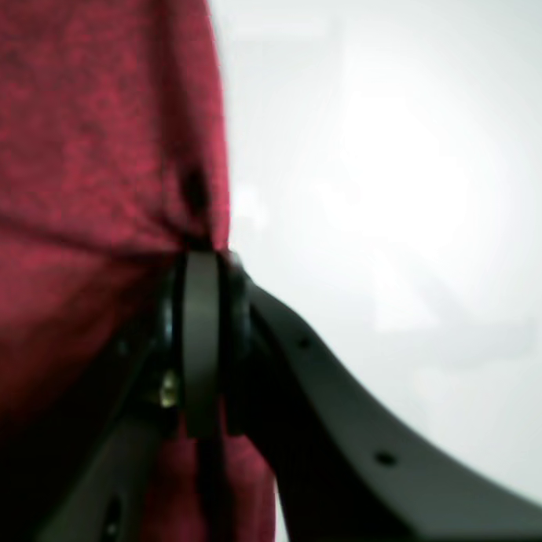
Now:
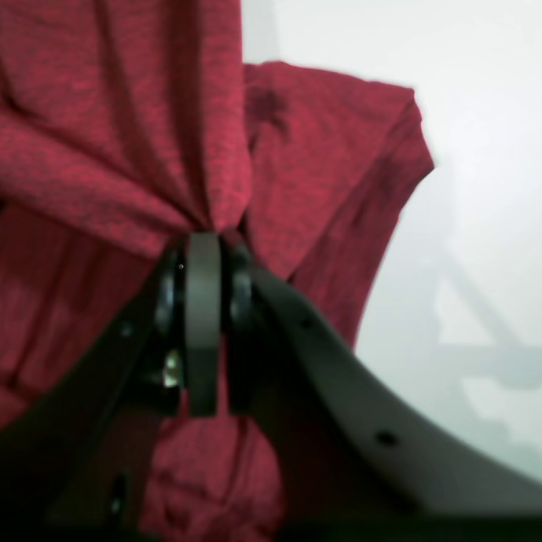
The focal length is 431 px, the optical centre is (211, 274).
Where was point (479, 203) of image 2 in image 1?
out of view
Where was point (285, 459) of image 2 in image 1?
on the gripper
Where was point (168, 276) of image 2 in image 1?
on the gripper
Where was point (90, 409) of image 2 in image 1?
on the gripper
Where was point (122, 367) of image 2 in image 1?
on the gripper
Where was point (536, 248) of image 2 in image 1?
out of view
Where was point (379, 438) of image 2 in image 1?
on the gripper
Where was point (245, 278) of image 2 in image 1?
on the gripper
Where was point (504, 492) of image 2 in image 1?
on the gripper
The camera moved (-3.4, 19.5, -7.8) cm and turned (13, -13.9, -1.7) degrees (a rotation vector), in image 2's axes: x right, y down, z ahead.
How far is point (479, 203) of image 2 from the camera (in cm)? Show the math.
Match in image 1: out of view, so can't triangulate
Depth ≈ 19.7 cm
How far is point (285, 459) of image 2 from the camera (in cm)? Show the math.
Match in image 1: it moves with the camera, so can't triangulate
Depth ≈ 7.9 cm
